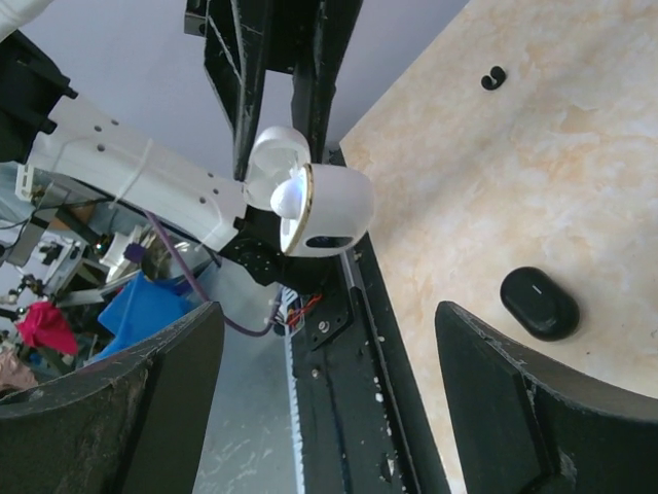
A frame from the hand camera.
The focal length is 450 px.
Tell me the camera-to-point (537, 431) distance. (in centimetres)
7.4
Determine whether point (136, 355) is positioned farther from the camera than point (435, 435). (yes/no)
no
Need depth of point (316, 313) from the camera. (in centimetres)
54.6
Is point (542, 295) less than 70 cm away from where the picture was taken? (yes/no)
yes
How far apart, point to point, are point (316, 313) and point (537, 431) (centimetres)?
47.7
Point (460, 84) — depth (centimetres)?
54.6
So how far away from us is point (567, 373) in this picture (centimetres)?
8.8
